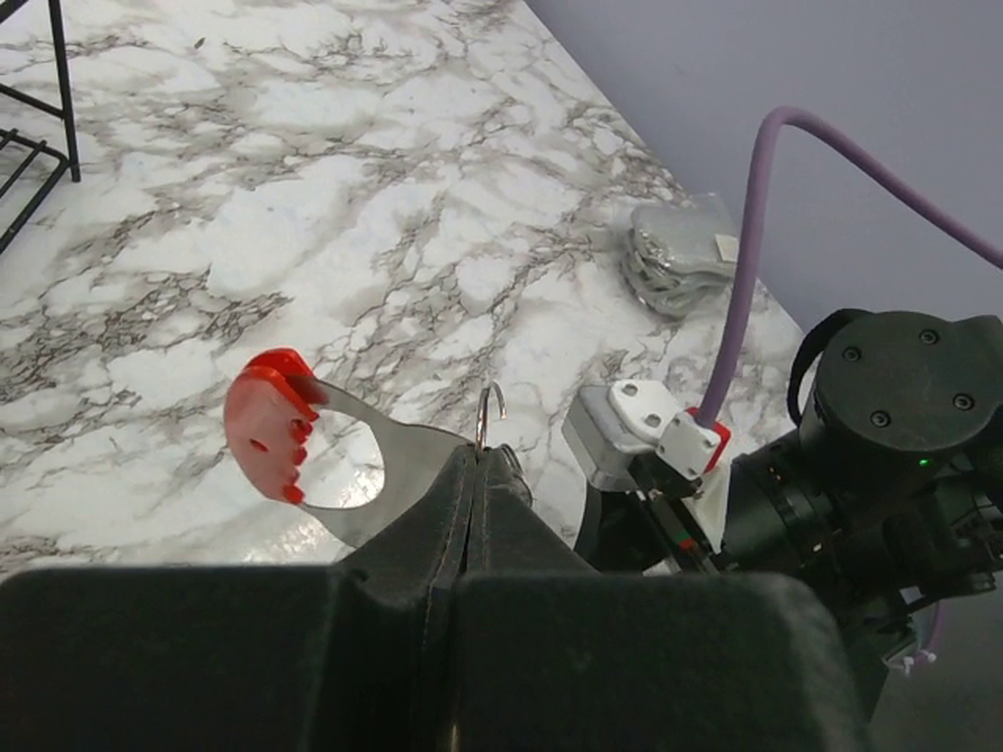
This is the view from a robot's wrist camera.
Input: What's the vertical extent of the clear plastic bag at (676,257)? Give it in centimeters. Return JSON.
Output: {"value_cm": 6.4}
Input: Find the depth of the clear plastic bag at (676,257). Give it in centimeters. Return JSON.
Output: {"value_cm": 60.3}
